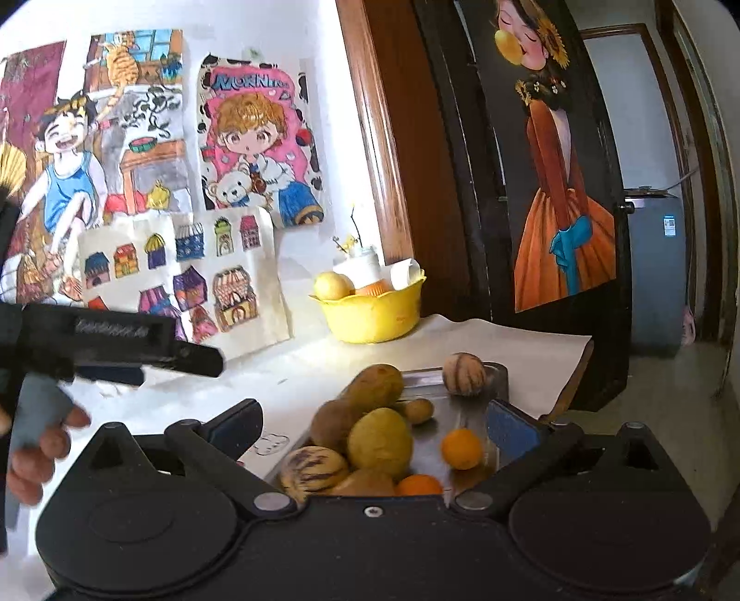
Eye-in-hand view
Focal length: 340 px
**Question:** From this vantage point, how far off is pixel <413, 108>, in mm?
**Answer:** Estimated at 668 millimetres.

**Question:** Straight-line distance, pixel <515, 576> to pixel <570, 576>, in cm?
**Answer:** I get 0.8 centimetres.

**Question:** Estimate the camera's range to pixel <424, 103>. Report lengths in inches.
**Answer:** That's 27.2 inches.

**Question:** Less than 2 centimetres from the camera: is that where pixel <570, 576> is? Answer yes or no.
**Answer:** no

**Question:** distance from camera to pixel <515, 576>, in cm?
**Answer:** The camera is 3.7 centimetres from pixel <515, 576>.

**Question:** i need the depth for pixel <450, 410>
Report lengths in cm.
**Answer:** It's about 35.2 centimetres away.

